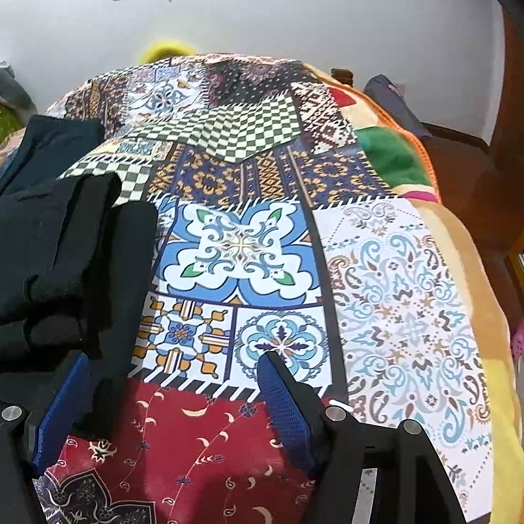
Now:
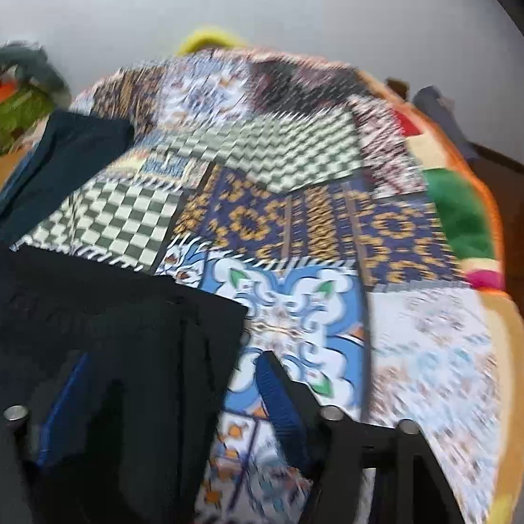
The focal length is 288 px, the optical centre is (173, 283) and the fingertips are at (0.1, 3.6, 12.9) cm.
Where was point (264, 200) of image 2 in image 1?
[222, 167]
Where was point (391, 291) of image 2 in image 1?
[331, 207]
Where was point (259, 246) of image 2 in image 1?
[219, 197]
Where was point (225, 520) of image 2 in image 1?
[224, 386]
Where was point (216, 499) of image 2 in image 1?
[212, 370]
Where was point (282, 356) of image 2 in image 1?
[247, 263]
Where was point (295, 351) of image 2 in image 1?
[257, 258]
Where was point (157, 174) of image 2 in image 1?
[131, 153]
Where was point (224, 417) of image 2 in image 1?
[207, 308]
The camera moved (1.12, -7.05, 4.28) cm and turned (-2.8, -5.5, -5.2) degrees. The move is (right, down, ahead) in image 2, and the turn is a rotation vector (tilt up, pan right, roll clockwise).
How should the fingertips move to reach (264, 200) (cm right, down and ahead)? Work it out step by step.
Same point in image 1: (222, 167)
Lens distortion: too large to triangulate
Estimated depth ≈ 29.7 cm
Right of the camera ≈ 10.1 cm
Down from the camera ≈ -9.3 cm
Offset = (right, down, depth) - fingertips = (10.1, -9.3, 29.7) - (0.1, 3.6, 12.9) = (10.0, -12.9, 16.8) cm
If I closed now, would that point be between the fingertips? no
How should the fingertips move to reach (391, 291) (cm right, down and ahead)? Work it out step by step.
Same point in image 1: (331, 207)
Lens distortion: too large to triangulate
Estimated depth ≈ 16.4 cm
Right of the camera ≈ 15.8 cm
Down from the camera ≈ 0.6 cm
Offset = (right, down, depth) - fingertips = (15.8, 0.6, 16.4) - (0.1, 3.6, 12.9) = (15.7, -3.0, 3.5) cm
If I closed now, would that point be between the fingertips? no
